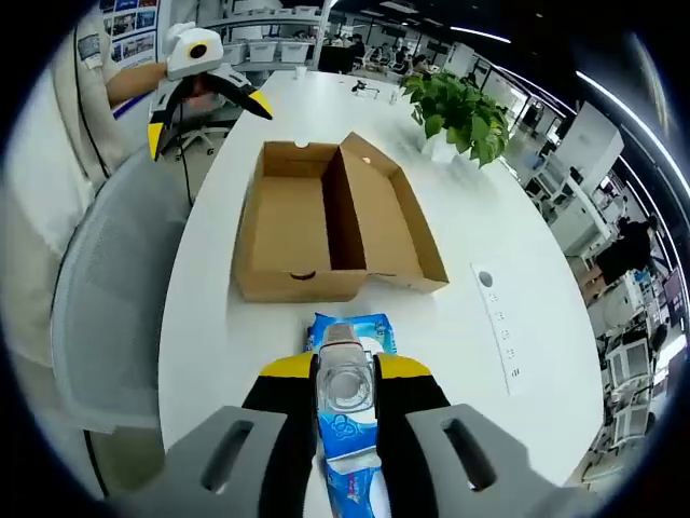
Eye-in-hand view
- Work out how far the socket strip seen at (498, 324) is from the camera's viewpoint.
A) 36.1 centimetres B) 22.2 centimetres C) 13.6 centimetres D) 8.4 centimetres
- A) 36.1 centimetres
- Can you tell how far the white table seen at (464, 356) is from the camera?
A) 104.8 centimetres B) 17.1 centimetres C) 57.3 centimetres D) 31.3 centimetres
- D) 31.3 centimetres
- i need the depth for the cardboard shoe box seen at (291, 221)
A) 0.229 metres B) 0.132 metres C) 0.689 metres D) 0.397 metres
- D) 0.397 metres
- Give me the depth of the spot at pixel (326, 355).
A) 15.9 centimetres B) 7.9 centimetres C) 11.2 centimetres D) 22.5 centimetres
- C) 11.2 centimetres
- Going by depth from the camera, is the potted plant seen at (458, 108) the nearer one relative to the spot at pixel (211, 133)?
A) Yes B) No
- A) Yes
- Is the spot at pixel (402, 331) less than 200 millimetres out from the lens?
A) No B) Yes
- A) No
